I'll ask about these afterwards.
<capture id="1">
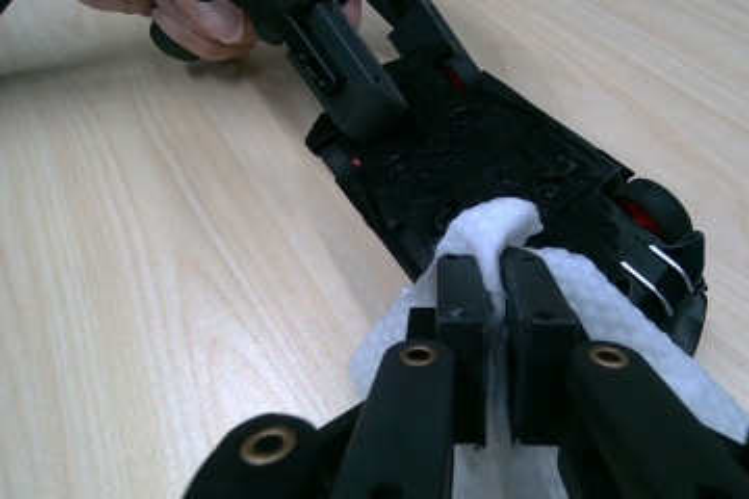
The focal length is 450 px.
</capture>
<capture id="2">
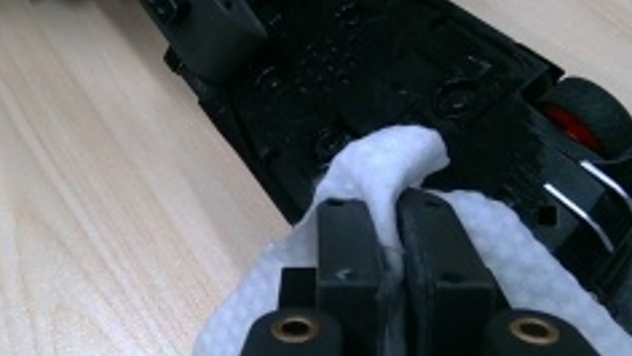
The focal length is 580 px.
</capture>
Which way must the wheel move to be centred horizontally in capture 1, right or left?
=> left
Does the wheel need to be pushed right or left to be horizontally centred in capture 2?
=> left
